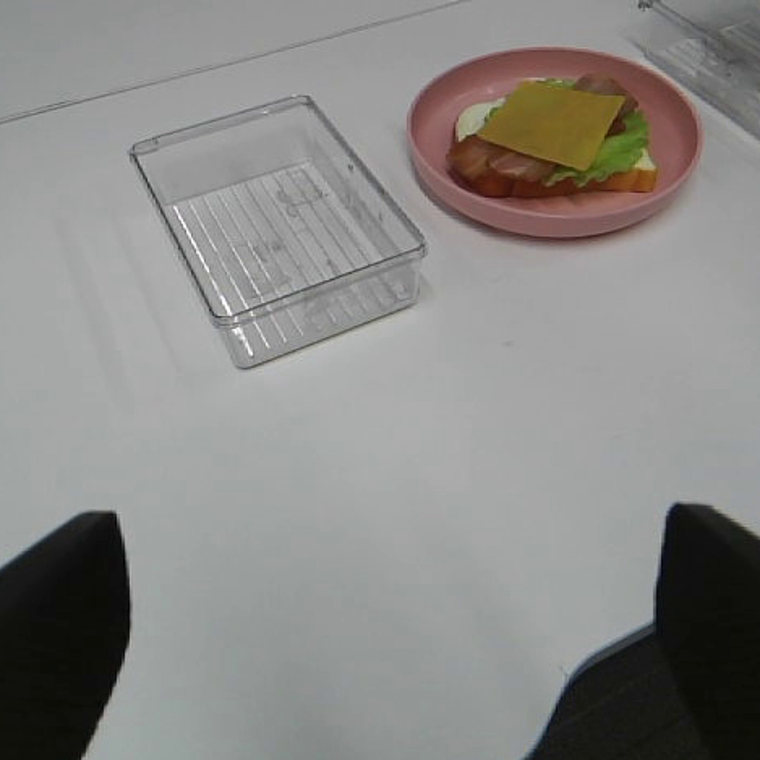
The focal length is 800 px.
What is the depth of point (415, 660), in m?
0.356
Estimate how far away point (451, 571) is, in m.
0.383
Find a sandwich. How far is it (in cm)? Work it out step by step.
Pixel: (561, 136)
Endpoints: (453, 141), (649, 132)
Span in the image = √((649 - 453)² + (141 - 132)²) = 196 px
Physical span ≈ 13.6 cm
Distance = focal length · physical span / span in the image = 800 · 13.6 / 196 = 55.5 cm
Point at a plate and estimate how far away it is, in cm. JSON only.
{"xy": [488, 76], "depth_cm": 63.7}
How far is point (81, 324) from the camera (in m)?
0.502
